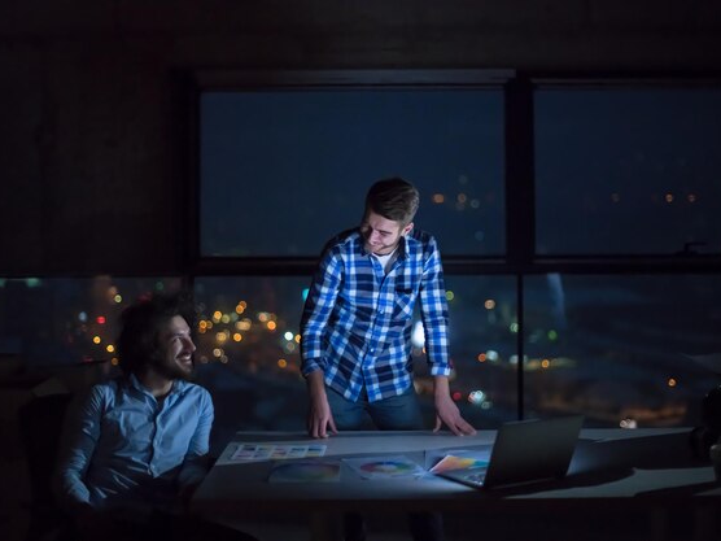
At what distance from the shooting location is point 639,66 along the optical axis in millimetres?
4043

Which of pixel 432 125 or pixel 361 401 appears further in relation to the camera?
pixel 432 125

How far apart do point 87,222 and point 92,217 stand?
0.11 ft

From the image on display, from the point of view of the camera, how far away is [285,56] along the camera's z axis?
13.2ft

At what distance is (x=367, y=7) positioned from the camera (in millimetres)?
4012

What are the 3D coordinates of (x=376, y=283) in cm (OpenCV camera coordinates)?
(5, 4, 299)

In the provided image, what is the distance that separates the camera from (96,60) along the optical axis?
159 inches

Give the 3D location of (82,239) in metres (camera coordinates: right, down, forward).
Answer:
(-1.22, -0.14, 4.06)

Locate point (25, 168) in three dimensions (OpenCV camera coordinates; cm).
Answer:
(-147, -45, 406)

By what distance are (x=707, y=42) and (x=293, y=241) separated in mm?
2020

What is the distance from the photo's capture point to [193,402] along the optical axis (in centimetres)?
266

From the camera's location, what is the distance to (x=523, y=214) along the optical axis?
4097 millimetres

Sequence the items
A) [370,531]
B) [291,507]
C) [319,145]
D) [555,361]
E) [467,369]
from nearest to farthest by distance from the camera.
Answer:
[291,507], [370,531], [319,145], [555,361], [467,369]

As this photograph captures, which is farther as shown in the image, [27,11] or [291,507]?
[27,11]

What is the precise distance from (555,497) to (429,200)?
2.12 m

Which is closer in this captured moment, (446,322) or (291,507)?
(291,507)

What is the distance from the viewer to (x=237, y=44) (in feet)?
13.2

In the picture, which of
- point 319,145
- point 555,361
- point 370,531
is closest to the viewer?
point 370,531

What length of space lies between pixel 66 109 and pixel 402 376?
2.04 metres

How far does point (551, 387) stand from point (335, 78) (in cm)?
3233

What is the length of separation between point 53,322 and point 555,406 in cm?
3026

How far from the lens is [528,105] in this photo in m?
4.07

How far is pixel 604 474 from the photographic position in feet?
7.30
